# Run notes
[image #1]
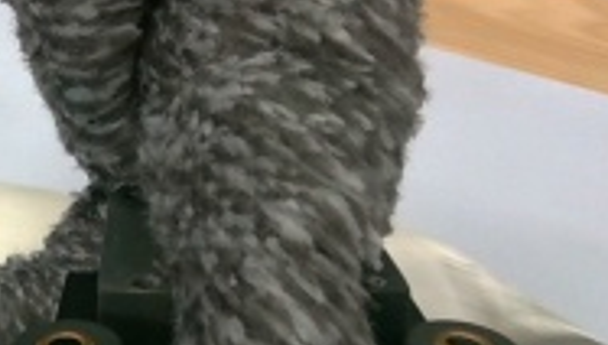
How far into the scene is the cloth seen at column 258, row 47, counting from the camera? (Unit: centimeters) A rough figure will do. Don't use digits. eight centimetres
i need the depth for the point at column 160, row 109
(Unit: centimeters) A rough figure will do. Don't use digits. eight centimetres
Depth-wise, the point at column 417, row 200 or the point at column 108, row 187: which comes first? the point at column 108, row 187
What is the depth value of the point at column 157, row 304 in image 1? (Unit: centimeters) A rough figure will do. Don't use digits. eight centimetres
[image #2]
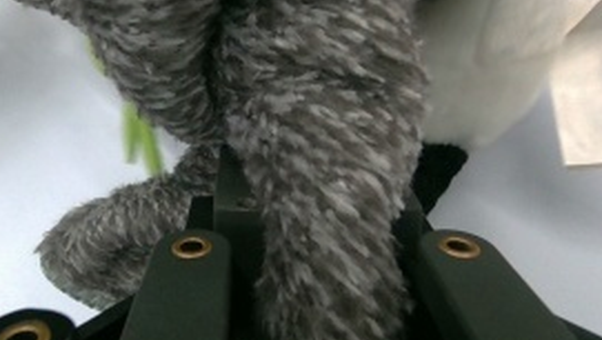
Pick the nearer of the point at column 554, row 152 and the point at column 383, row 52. the point at column 383, row 52
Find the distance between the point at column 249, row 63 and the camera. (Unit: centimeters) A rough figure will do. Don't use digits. eight centimetres
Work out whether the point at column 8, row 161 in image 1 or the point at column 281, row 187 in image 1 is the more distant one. the point at column 8, row 161 in image 1
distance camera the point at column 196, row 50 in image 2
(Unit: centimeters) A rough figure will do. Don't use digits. eight centimetres
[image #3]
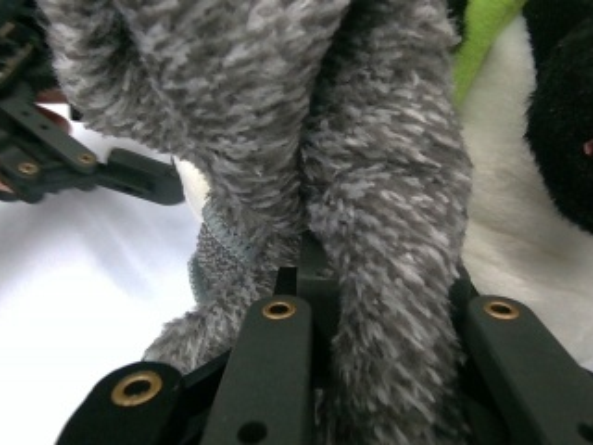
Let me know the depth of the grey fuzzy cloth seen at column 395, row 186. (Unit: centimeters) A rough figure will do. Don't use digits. eight centimetres
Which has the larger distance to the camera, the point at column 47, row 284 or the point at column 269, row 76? the point at column 47, row 284
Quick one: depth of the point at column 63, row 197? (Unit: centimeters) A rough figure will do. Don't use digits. thirty-two centimetres
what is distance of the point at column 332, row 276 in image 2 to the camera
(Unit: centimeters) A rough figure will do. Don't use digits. seven centimetres
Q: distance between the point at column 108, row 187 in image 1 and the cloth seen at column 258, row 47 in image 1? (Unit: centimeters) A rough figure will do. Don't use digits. four centimetres
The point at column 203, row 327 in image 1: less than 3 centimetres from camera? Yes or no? no
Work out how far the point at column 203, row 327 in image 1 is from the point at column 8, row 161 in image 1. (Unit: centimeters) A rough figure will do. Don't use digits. thirty-nine centimetres
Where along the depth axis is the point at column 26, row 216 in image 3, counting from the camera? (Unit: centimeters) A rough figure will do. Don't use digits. thirty-three centimetres
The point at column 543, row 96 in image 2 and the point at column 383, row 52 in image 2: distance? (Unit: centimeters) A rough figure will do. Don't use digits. fifteen centimetres
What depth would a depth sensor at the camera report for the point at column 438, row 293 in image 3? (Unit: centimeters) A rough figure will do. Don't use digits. seven centimetres
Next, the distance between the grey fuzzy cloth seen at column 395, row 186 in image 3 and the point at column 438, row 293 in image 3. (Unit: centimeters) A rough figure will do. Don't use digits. two centimetres
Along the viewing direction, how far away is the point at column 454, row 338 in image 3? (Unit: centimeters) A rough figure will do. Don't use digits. seven centimetres
